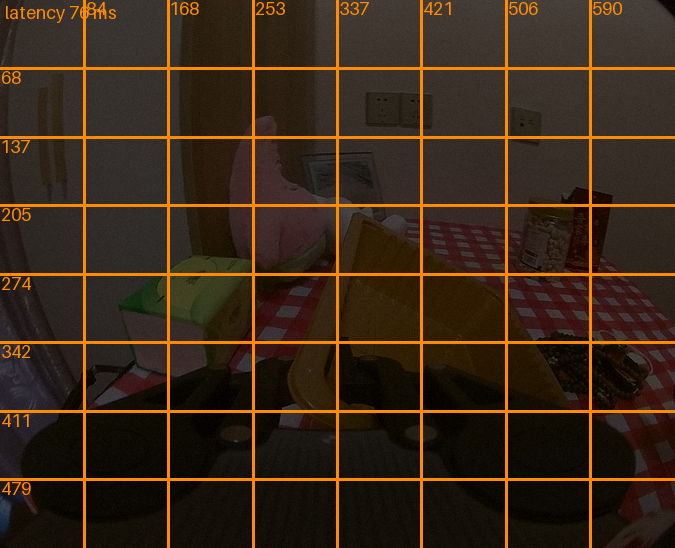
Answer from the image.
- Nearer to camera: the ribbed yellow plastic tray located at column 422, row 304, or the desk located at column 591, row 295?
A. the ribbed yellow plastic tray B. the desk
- A. the ribbed yellow plastic tray
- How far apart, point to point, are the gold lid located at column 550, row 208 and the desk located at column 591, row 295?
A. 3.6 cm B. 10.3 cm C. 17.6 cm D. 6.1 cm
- C. 17.6 cm
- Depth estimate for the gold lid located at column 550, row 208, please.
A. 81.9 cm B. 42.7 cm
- B. 42.7 cm
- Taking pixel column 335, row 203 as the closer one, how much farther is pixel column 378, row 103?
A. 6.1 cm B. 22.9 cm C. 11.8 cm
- B. 22.9 cm
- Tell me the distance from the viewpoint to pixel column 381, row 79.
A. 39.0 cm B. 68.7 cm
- B. 68.7 cm
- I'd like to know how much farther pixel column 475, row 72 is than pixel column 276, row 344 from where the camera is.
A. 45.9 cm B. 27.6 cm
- B. 27.6 cm
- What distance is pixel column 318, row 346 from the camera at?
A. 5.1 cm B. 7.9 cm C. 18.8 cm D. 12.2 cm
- D. 12.2 cm
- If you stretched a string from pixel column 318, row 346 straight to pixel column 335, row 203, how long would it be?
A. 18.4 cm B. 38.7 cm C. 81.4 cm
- B. 38.7 cm
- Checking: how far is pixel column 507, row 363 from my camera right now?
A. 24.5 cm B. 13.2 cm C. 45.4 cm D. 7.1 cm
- A. 24.5 cm
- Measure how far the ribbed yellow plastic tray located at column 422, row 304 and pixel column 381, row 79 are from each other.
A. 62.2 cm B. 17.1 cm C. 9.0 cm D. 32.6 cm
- A. 62.2 cm
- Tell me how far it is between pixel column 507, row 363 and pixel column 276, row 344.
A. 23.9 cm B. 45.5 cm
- A. 23.9 cm
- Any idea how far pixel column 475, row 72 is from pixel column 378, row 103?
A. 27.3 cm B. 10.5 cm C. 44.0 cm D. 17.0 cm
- A. 27.3 cm
